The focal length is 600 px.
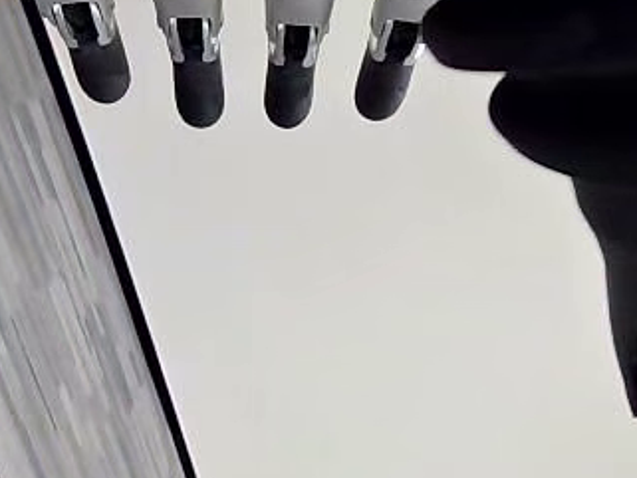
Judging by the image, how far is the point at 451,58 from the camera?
0.296 ft

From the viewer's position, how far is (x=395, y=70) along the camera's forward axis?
0.568ft

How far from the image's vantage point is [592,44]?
0.08 meters

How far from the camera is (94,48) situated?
0.523 feet

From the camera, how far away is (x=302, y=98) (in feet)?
0.65
